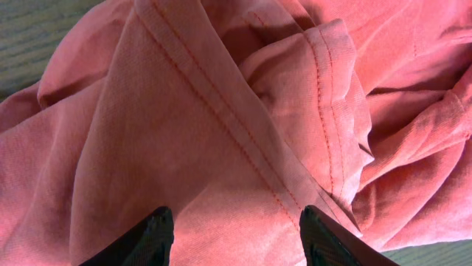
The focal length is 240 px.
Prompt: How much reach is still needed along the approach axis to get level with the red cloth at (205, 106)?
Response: 22 mm

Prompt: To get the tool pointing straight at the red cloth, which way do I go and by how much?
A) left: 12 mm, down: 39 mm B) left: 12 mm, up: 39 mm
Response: B

